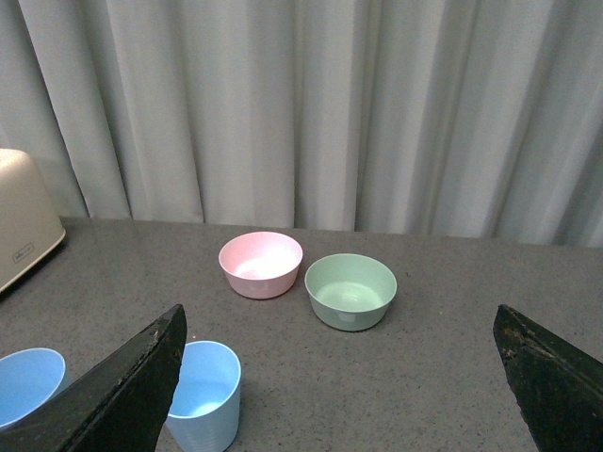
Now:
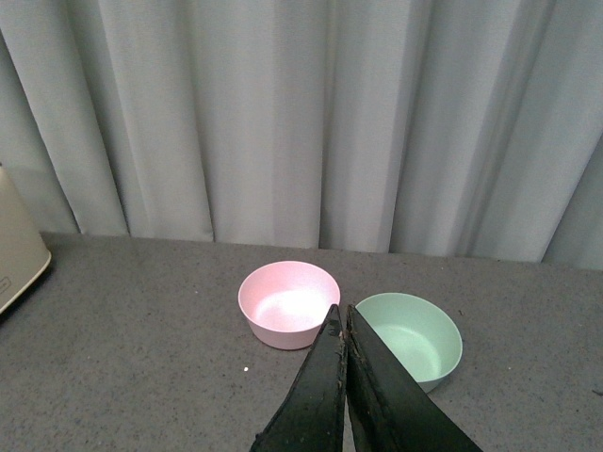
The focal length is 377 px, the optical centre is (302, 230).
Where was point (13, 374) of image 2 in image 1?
[36, 315]
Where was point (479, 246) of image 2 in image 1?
[434, 227]
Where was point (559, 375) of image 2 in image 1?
[480, 317]
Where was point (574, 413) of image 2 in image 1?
[485, 342]
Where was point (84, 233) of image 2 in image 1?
[93, 216]
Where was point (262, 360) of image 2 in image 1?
[237, 306]
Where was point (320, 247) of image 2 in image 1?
[295, 227]
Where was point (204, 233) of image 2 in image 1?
[195, 215]
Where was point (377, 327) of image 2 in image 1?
[334, 282]
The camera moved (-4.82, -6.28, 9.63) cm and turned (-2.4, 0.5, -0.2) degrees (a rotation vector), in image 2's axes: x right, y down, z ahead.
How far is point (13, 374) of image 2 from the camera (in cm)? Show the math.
Match in image 1: (36, 315)
Lens distortion: small
With the camera's turn undone = (36, 315) rotated by (2.4, -0.5, 0.2) degrees = (33, 298)
Disparity in y = 298 − 374 = -76 px
Pixels from centre = 298 − 230 = 68 px
Depth = (focal length × move down − pixels from centre × move ahead) / disparity = (377 × (-6.28) − 68 × 9.63) / (-76) = (-2367.56 − 654.84) / (-76) = -3022.4 / (-76) = 39.8 cm
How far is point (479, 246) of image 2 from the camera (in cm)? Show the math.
Match in image 1: (434, 227)
Lens distortion: small
With the camera's turn undone = (434, 227) rotated by (2.4, -0.5, 0.2) degrees = (431, 212)
Disparity in x = 431 − 479 = -48 px
Pixels from centre = 431 − 302 = 129 px
Depth = (focal length × move right − pixels from centre × move ahead) / disparity = (377 × (-4.82) − 129 × 9.63) / (-48) = (-1817.14 − 1242.27) / (-48) = -3059.41 / (-48) = 63.7 cm
